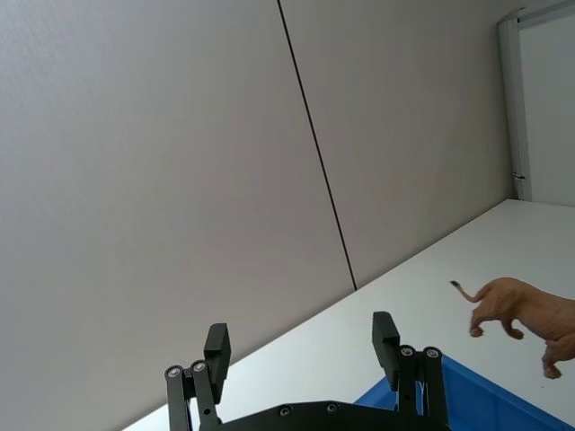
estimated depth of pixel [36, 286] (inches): 15.5
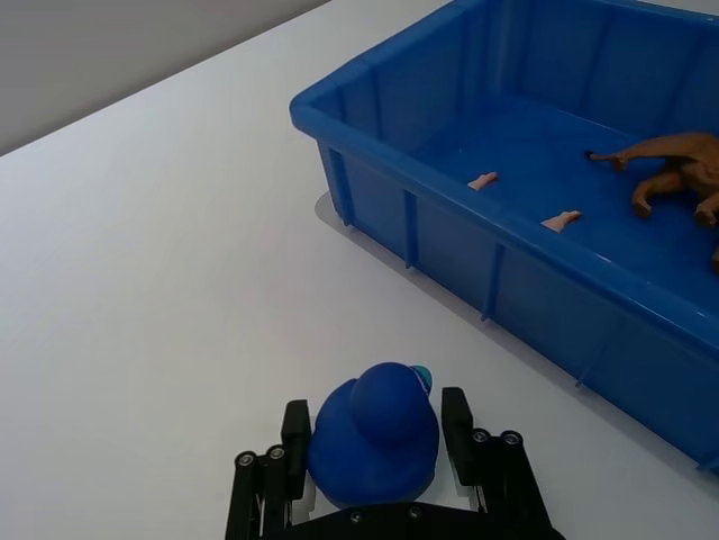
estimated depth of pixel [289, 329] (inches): 8.2
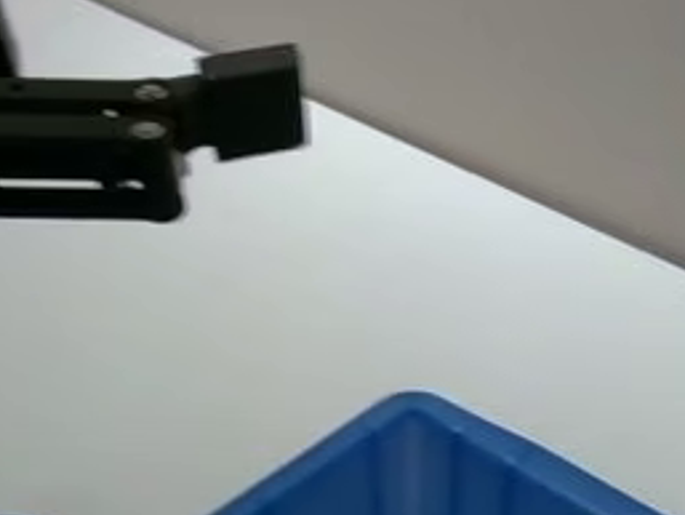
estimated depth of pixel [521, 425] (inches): 17.9
